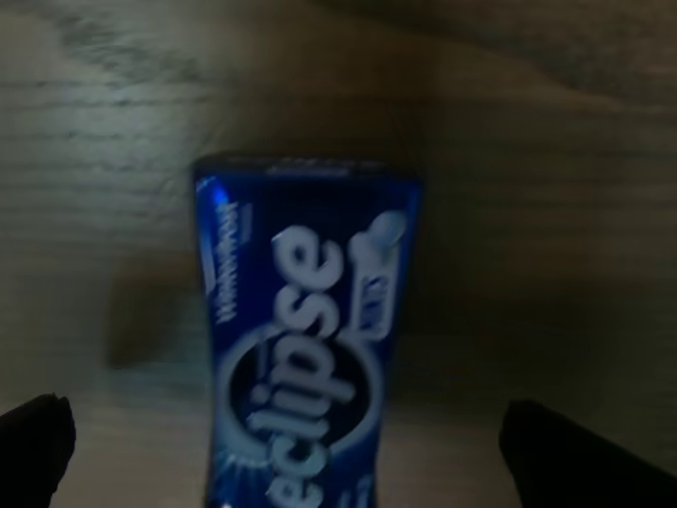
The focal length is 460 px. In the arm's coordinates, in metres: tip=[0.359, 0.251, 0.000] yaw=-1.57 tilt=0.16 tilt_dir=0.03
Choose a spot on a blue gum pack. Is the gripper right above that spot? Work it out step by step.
Blue gum pack: pixel (302, 325)
Going straight down, the gripper lands at: (293, 400)
Error right in the picture ≈ 0.001 m
Error up in the picture ≈ 0.026 m
Picture right, in the arm's axes = (cos(yaw), sin(yaw)) = (cos(-1.57), sin(-1.57)) = (0.001, -1.000)
Picture up, in the arm's axes = (-sin(yaw), cos(yaw)) = (1.000, 0.001)
Move = error right × picture right + error up × picture up = 0.001 × (0.001, -1.000) + 0.026 × (1.000, 0.001) = (0.026, -0.001) m
New position = tip + move = (0.359, 0.251) + (0.026, -0.001) = (0.385, 0.250) m
Length of the move = √(0.026² + (-0.001)²) = 0.026 m
Lined up (within 0.02 m)? 0.026 ≥ 0.02, so no
